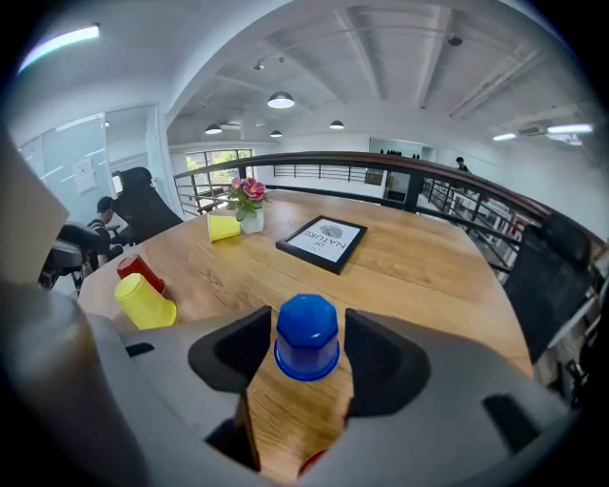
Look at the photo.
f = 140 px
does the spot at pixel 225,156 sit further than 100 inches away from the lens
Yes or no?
Yes
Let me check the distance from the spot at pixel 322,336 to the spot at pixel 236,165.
~54.1 inches
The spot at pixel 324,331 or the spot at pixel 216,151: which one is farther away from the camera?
The spot at pixel 216,151
